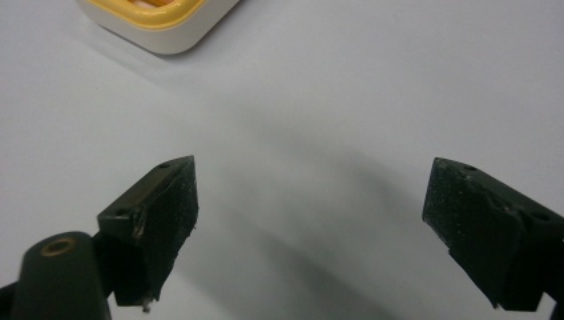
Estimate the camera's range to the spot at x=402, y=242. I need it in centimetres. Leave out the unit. 14.3
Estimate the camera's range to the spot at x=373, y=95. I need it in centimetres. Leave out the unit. 17.8
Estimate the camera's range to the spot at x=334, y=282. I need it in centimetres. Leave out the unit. 13.6
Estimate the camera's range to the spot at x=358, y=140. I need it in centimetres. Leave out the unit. 16.6
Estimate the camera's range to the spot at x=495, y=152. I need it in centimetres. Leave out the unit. 16.2
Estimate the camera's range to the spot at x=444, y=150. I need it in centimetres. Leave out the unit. 16.3
